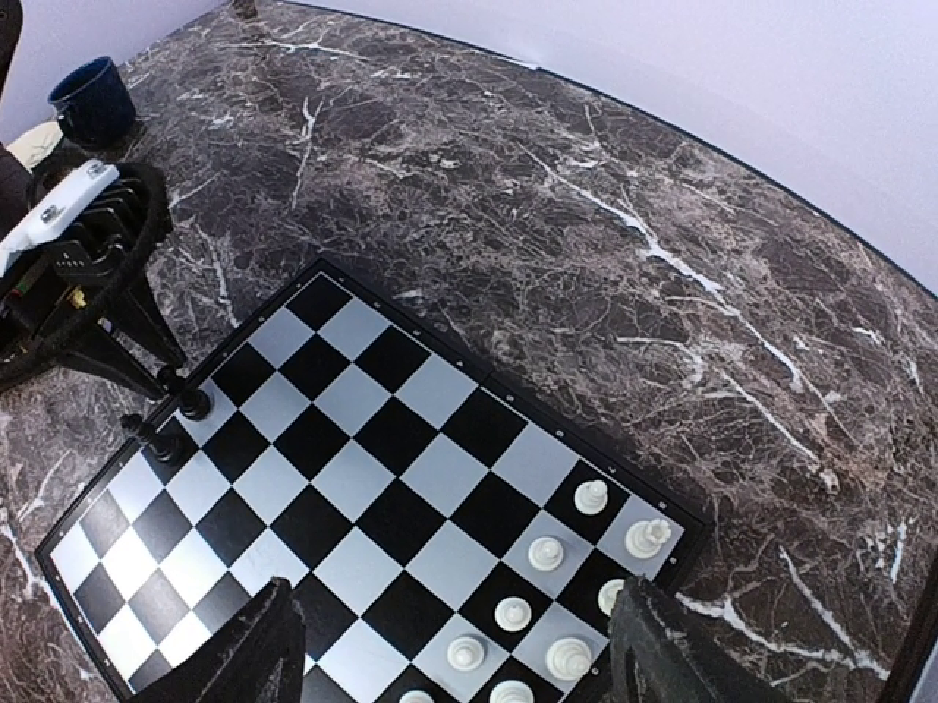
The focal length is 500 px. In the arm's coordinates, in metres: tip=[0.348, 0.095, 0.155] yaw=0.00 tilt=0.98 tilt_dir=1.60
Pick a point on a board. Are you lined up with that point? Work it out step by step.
Board: at (362, 465)
Where the gripper would land, going straight down: (471, 614)
Offset right in the image ≈ -0.053 m
Offset up in the image ≈ 0.073 m
Image right, in the arm's axes = (cos(yaw), sin(yaw)) = (cos(0.00), sin(0.00)) = (1.000, 0.000)
Image up, in the arm's axes = (-sin(yaw), cos(yaw)) = (0.000, 1.000)
Move = offset right * image right + offset up * image up = -0.053 * (1.000, 0.000) + 0.073 * (0.000, 1.000) = (-0.053, 0.073) m
New position = tip + move = (0.348, 0.095) + (-0.053, 0.073) = (0.295, 0.168) m
Length of the move = sqrt((-0.053)^2 + 0.073^2) = 0.090 m
Lined up (within 0.02 m)? 0.090 >= 0.02, so no
